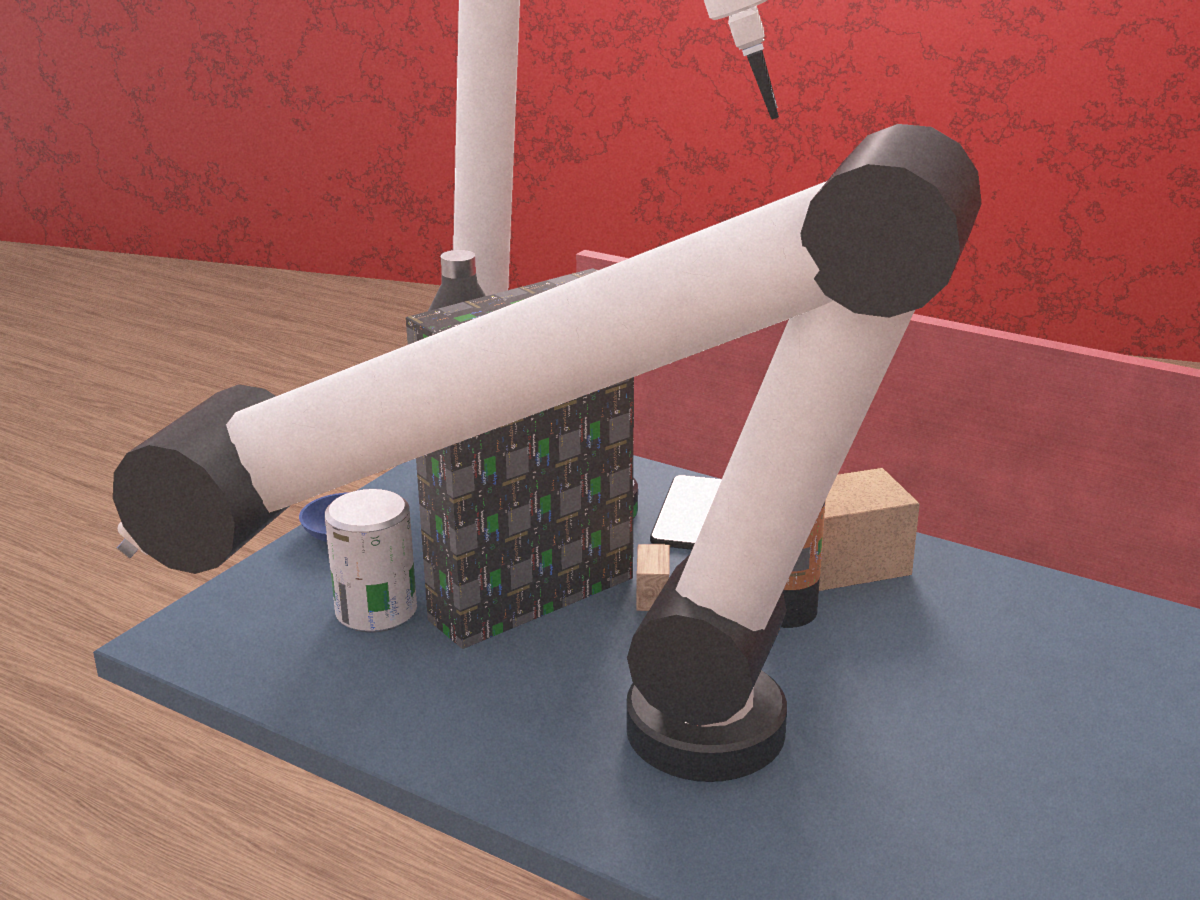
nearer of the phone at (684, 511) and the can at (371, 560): the can
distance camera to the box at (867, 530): 1.31 metres
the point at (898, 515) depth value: 1.31 metres
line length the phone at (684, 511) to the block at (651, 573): 0.18 metres
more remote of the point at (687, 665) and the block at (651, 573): the block at (651, 573)
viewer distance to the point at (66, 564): 3.14 metres
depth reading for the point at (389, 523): 1.22 metres
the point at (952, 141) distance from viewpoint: 0.92 metres
